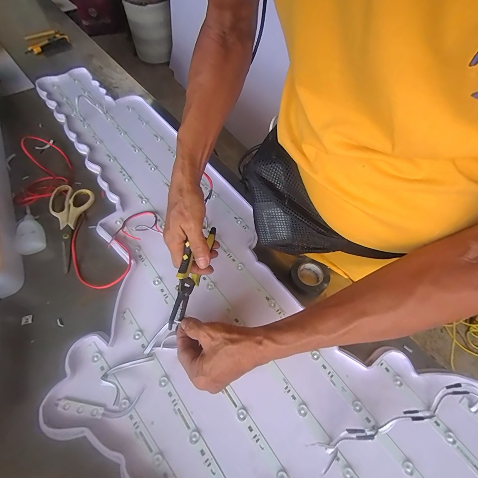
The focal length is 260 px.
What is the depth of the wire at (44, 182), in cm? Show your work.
Edges: (28, 135), (28, 205)
True span across the line of sight ≈ 15.1 cm
Apparent span = 205 - 135 = 70 px
Distance = focal length · true span / apparent span = 260 · 15.1 / 70 = 56.1 cm
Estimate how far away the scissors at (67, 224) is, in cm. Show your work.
Edges: (93, 193), (64, 273)
True span across the line of sight ≈ 16.1 cm
Apparent span = √((93 - 64)² + (273 - 193)²) = 85 px
Distance = focal length · true span / apparent span = 260 · 16.1 / 85 = 49.2 cm
